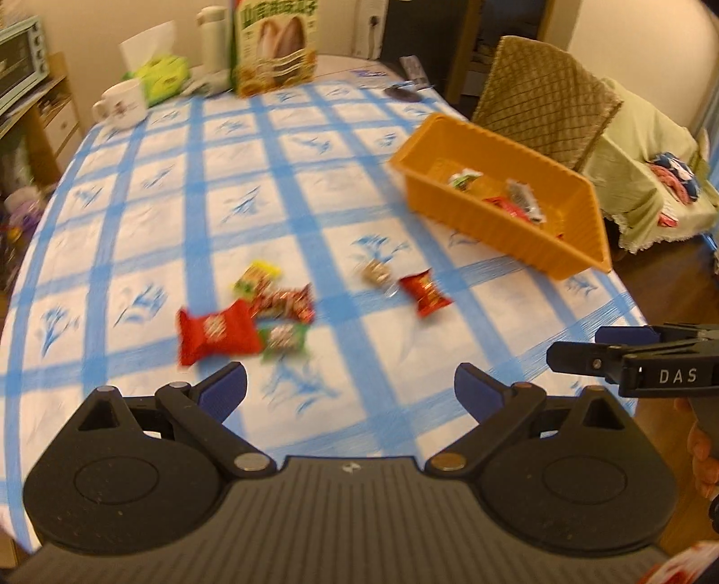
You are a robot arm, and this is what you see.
Does pixel column 78, row 193 or pixel column 262, row 356 sit farther from the camera? Format: JSON
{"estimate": "pixel column 78, row 193"}
Pick the farther one: pixel column 436, row 86 or pixel column 287, row 254. Format: JSON
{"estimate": "pixel column 436, row 86"}
Along the viewing direction, how far away is pixel column 228, row 120? In mm, please. Format: JSON
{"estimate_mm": 504}
What's the z-distance of pixel column 518, row 351 from the camera? In mm, please. Format: JSON
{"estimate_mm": 286}
Say the depth of pixel column 516, row 334. In mm, please. Format: JSON
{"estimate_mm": 297}
Between pixel column 228, row 120 and pixel column 516, row 334, how far is it? In mm, please. Format: JSON
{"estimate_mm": 541}
What's the spatial distance between pixel column 518, row 351 and pixel column 287, row 254? In mm, please. Format: JSON
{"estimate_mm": 244}
